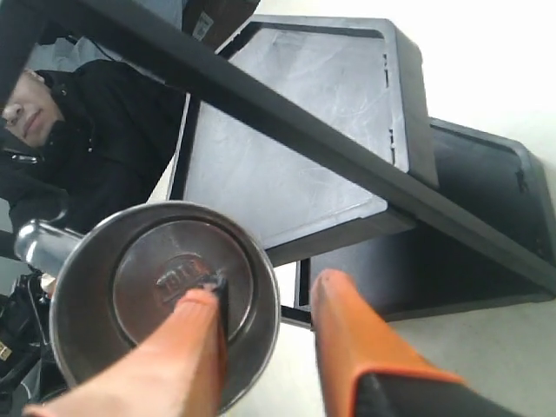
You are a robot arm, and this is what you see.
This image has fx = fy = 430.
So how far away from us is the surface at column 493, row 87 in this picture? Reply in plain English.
The camera is separated from the surface at column 493, row 87 by 0.366 m.
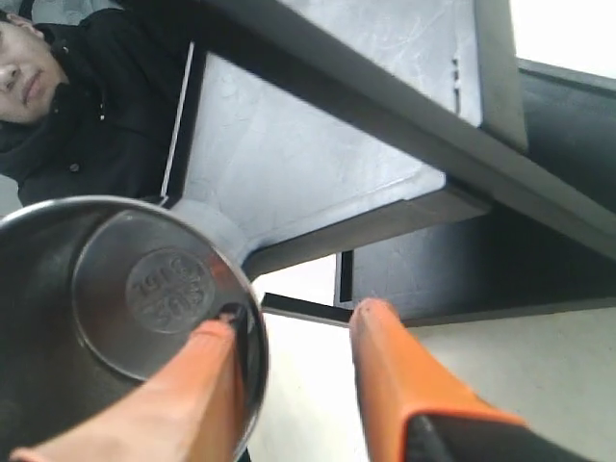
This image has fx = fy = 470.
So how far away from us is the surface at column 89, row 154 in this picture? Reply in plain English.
The camera is separated from the surface at column 89, row 154 by 0.776 m.
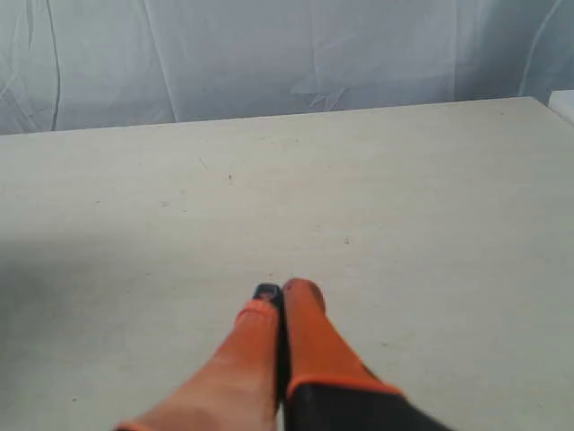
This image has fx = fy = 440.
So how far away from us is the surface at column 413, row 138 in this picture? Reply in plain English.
The camera is separated from the surface at column 413, row 138 by 0.580 m.
